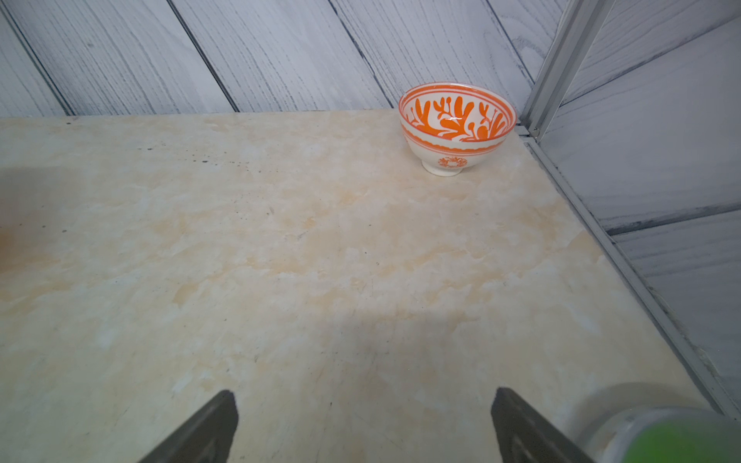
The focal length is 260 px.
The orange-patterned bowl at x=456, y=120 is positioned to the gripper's right.
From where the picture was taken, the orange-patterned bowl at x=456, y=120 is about thirty centimetres away.
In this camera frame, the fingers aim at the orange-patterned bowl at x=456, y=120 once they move up.
